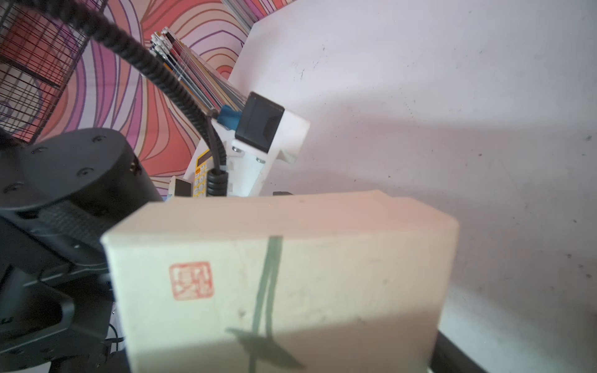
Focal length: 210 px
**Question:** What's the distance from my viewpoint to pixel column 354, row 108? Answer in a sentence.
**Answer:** In camera coordinates, pixel column 354, row 108 has a depth of 0.271 meters.

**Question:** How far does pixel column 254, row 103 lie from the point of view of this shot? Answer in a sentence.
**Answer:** The distance between the lens and pixel column 254, row 103 is 0.135 meters.

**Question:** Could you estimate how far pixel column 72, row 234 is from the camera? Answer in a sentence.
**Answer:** From the viewpoint of this photo, pixel column 72, row 234 is 0.104 meters away.

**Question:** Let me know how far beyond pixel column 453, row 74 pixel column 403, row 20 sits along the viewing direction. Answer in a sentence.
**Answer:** Seen from the camera, pixel column 403, row 20 lies further off than pixel column 453, row 74 by about 0.062 meters.

